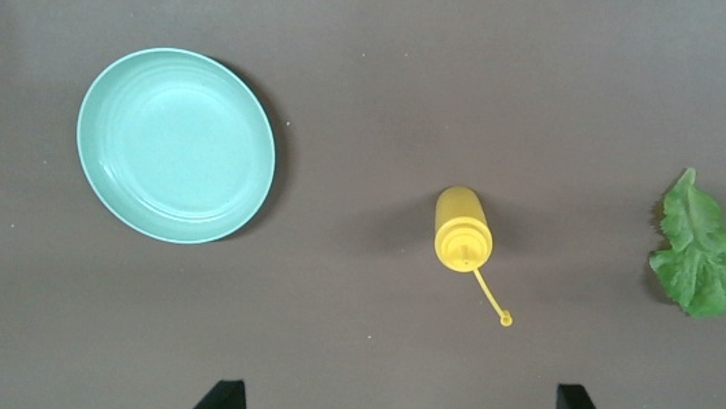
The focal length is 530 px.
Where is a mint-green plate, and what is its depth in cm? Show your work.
Position in the image: (174, 138)
Endpoints: (85, 100), (267, 191)
Span in the image = sqrt((267 - 85)^2 + (191 - 100)^2) = 203 px
Real span: about 19.7 cm
Depth = focal length * real span / span in the image = 530 * 19.7 / 203 = 51.4 cm
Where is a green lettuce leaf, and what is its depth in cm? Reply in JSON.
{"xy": [713, 263], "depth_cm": 57.3}
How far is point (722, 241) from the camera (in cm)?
56.2
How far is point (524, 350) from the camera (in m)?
0.61
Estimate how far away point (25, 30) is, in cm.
52.7
